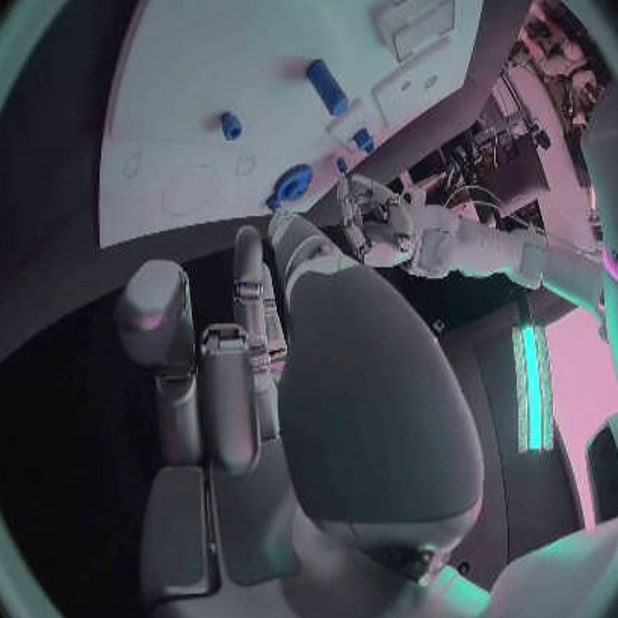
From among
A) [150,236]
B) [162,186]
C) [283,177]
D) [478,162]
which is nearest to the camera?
[162,186]

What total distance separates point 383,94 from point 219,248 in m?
0.325

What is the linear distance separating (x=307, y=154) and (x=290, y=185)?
0.043 meters

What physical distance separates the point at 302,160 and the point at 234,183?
9.9 cm

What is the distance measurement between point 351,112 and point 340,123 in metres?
0.017

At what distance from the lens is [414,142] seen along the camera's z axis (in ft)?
1.283

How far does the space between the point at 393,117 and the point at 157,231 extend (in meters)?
0.343

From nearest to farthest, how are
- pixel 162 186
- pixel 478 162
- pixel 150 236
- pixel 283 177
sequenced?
pixel 162 186 < pixel 150 236 < pixel 283 177 < pixel 478 162

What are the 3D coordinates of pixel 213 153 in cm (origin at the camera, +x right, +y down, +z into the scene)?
(-8.4, -11.0, 14.8)

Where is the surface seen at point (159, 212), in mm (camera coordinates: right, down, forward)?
(-148, -77, 161)

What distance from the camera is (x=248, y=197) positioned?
254 mm

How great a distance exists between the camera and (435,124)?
0.338 m

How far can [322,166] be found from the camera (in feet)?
0.975

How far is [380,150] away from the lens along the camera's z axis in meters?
0.348

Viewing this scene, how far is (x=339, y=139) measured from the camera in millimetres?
239

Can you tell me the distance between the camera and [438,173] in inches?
54.31

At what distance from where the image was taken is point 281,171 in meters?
0.246

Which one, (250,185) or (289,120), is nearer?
(289,120)

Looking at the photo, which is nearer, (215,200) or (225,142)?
(225,142)

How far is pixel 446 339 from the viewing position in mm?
2676

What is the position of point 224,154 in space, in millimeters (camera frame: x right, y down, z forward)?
(-78, -114, 158)

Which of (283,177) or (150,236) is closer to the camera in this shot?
(150,236)

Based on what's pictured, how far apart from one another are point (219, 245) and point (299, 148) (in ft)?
0.664
